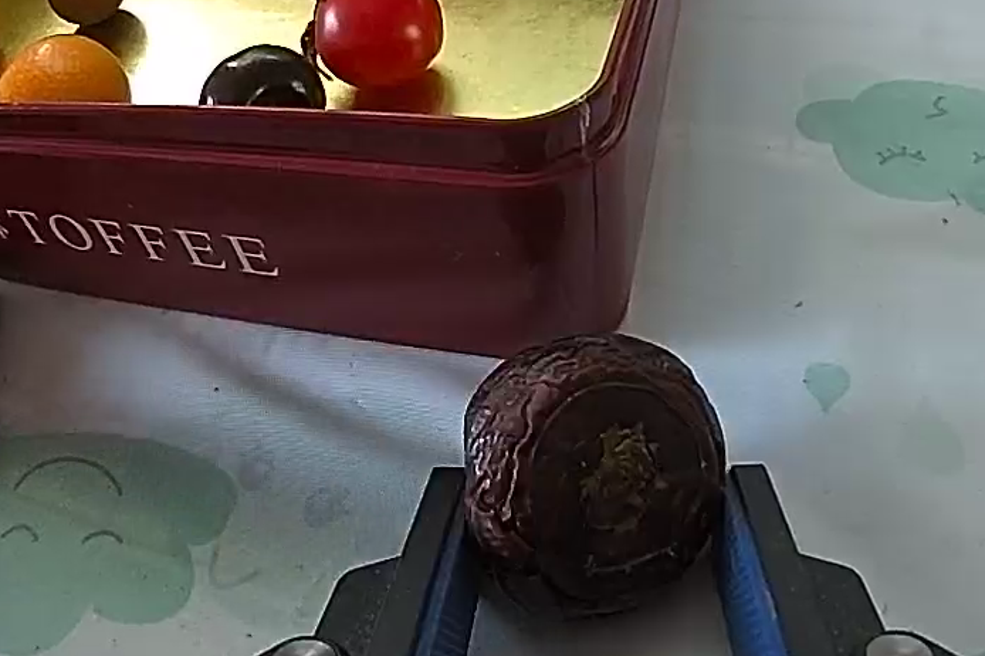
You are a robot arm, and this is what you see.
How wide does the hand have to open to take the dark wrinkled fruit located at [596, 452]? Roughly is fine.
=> 3 cm.
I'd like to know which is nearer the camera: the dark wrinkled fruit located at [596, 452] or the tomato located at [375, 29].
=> The dark wrinkled fruit.
